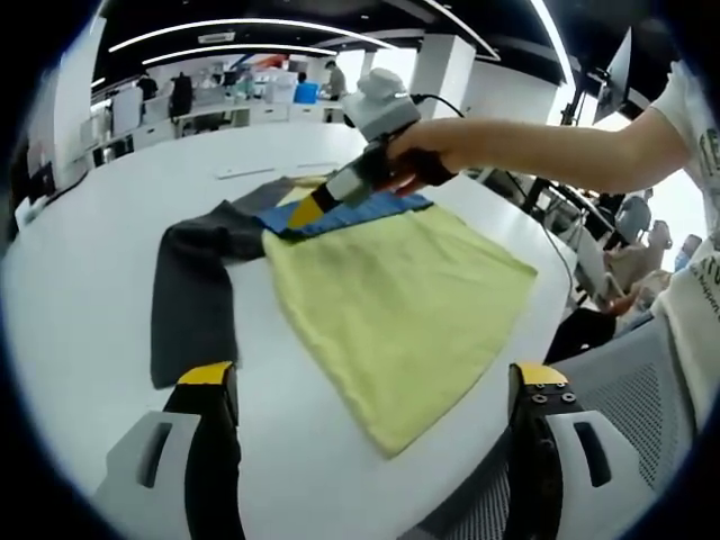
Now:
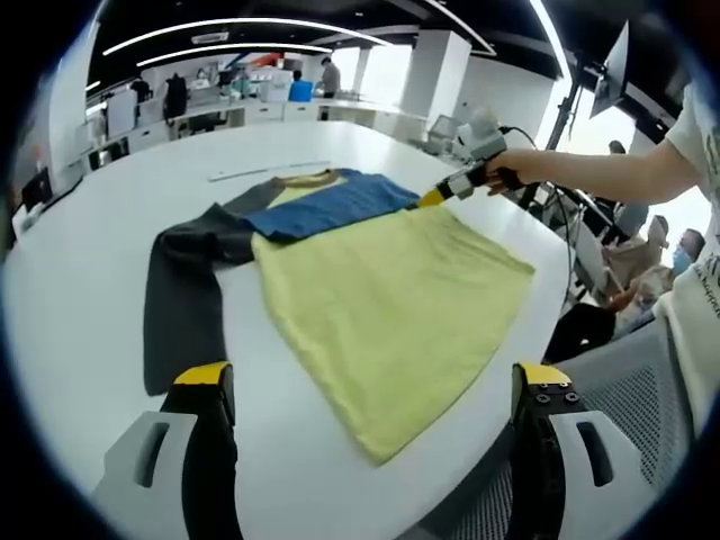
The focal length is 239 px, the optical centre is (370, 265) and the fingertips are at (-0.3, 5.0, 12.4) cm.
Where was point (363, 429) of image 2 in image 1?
[374, 422]
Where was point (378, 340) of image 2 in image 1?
[388, 335]
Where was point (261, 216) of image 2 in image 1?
[271, 214]
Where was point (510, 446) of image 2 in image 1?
[508, 445]
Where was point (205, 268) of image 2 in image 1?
[215, 262]
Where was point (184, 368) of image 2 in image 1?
[188, 367]
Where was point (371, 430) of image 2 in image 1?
[382, 423]
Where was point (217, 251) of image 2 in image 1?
[228, 246]
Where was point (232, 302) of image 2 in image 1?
[243, 296]
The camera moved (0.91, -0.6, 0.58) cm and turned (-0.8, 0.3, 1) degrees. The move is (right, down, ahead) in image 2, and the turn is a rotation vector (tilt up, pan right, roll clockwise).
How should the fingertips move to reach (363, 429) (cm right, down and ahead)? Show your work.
In image 1: (374, 422)
Lens distortion: too large to triangulate
Estimated depth ≈ 14.4 cm
Right of the camera ≈ -0.5 cm
Down from the camera ≈ 11.9 cm
Offset = (right, down, depth) - fingertips = (-0.5, 11.9, 14.4) - (-0.3, 5.0, 12.4) = (-0.2, 6.9, 2.0) cm
Between the fingers? no
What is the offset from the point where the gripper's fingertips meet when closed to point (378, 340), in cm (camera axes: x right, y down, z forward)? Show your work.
In image 1: (388, 335)
Lens distortion: small
Corrected for the turn = (388, 335) rotated by (0.8, -0.3, -1) degrees = (388, 331)
Shift in x = 388 - 378 = 10 px
Pixels from centre = 388 - 370 = 18 px
Depth = (focal length · move right - pixels from centre · move ahead) / shift = (239 · 0.91 - 18 · 0.58) / 10 = (217.49 - 10.44) / 10 = 207.05 / 10 = 20.7 cm
Right of the camera ≈ 0.7 cm
Down from the camera ≈ 6.7 cm
Offset = (right, down, depth) - fingertips = (0.7, 6.7, 20.7) - (-0.3, 5.0, 12.4) = (1.0, 1.7, 8.3) cm
Between the fingers? no
